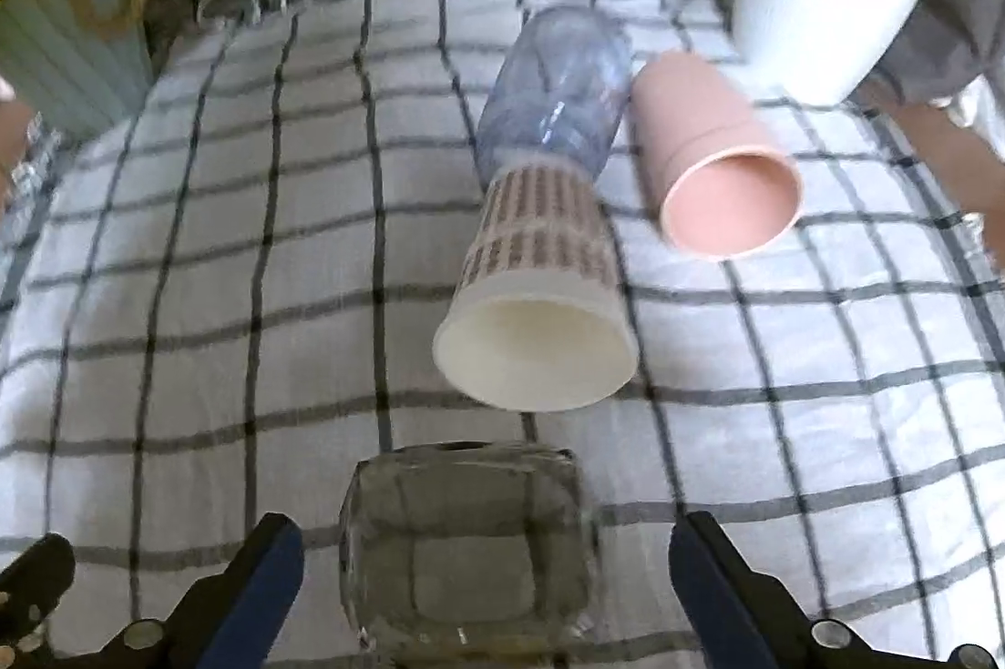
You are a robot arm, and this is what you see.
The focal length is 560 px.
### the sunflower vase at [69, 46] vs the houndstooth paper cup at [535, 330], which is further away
The sunflower vase

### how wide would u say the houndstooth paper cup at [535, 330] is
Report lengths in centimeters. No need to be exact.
6 cm

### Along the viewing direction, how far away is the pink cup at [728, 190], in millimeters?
260 mm

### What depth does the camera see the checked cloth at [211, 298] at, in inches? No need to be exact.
10 in

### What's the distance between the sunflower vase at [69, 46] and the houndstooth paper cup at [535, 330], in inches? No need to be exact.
15 in

